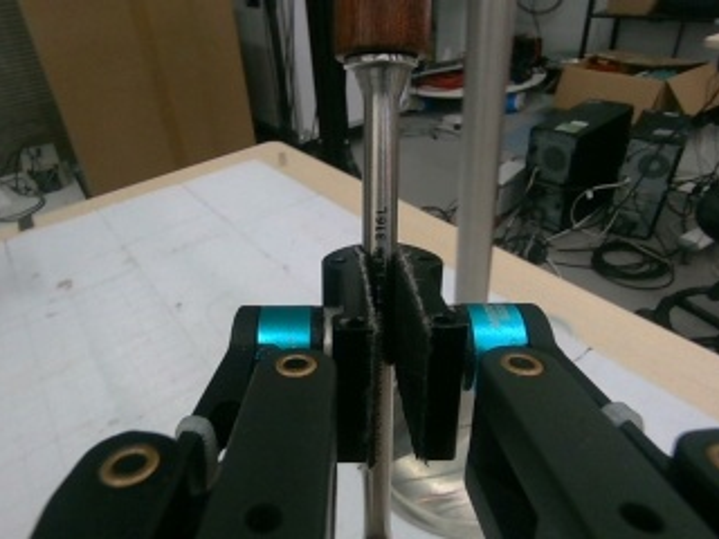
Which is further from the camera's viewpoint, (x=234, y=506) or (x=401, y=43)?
(x=401, y=43)

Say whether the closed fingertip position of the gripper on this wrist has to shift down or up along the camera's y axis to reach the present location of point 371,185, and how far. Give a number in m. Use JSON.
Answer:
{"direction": "up", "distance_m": 0.023}

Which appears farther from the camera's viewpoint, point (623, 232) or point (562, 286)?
point (623, 232)

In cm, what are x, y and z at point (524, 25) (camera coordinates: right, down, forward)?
(104.2, -154.9, 315.4)

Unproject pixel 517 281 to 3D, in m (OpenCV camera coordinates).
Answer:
(0.157, 0.012, 0.498)

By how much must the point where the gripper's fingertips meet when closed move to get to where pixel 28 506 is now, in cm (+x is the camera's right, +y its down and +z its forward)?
(-22.5, 15.4, 20.0)

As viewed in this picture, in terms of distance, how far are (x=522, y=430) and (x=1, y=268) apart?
69.3cm

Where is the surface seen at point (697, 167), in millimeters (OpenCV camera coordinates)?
(1358, -413, 2047)

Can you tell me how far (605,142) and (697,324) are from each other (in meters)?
0.676

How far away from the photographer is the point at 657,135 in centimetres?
155.7

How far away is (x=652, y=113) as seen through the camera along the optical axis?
171.4 centimetres

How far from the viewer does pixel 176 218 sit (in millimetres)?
651

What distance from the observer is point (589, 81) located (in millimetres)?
2350

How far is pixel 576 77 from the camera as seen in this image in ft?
7.856

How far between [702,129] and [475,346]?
286.7cm

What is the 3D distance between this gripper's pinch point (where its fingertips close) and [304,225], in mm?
508

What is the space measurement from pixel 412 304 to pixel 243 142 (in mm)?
2213

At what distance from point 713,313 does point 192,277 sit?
1.297 meters

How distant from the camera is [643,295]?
4.863 ft

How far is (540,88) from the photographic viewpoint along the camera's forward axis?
10.029ft

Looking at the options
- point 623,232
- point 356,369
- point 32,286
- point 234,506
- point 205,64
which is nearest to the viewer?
point 234,506

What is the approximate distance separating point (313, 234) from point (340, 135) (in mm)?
1119

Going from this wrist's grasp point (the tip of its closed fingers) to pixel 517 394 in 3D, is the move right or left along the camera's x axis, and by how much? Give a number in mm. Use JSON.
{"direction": "right", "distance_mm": 19}

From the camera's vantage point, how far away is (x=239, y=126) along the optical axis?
2115 millimetres

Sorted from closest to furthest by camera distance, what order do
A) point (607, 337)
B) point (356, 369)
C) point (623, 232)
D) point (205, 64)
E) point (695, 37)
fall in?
point (356, 369)
point (607, 337)
point (623, 232)
point (205, 64)
point (695, 37)

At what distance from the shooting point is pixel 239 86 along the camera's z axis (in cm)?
204.4

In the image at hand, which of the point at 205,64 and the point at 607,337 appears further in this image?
the point at 205,64
